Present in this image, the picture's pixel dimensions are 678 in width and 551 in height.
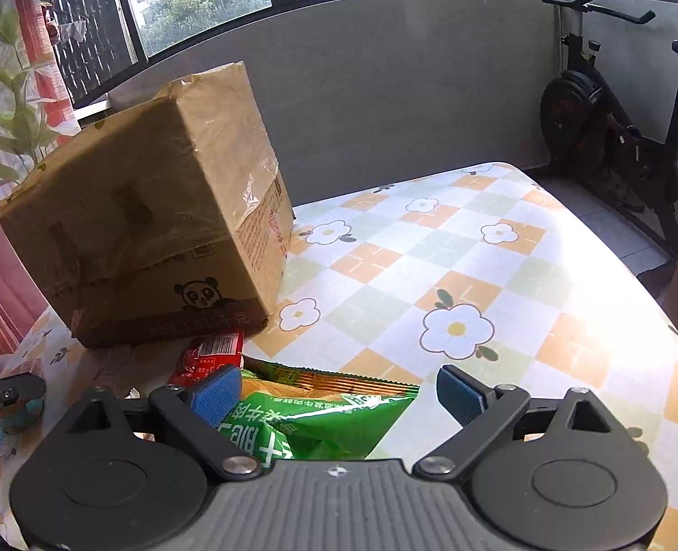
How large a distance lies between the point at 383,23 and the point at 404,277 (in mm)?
1383

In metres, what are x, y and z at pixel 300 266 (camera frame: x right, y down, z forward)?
(-0.043, -0.010, 0.369)

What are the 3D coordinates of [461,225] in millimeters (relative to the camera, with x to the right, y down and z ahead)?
(136, -56, 355)

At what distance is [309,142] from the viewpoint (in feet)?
4.745

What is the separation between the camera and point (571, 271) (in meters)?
0.255

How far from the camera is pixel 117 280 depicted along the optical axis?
0.267m

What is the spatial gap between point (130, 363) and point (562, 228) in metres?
0.493

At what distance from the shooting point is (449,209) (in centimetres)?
39.0

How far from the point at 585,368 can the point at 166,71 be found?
1.672m

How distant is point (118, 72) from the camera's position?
3.969 ft

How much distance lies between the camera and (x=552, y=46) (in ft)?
3.794

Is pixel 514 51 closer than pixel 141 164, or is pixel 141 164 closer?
pixel 141 164

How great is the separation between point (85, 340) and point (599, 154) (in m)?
1.659

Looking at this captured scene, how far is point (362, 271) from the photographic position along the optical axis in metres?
0.334

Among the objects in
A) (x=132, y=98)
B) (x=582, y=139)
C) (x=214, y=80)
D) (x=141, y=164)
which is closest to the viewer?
(x=141, y=164)

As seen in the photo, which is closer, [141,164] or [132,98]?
[141,164]

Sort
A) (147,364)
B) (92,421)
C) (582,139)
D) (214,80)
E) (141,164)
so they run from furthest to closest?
(582,139), (147,364), (214,80), (141,164), (92,421)

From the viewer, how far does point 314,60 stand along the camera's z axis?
1.227 metres

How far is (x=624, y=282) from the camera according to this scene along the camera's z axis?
0.222 metres

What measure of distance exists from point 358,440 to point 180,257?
0.213 metres

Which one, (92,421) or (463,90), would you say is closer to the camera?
(92,421)

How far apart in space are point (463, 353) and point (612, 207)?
1.459m

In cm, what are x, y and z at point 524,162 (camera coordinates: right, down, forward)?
(100.3, -62.1, 155.6)
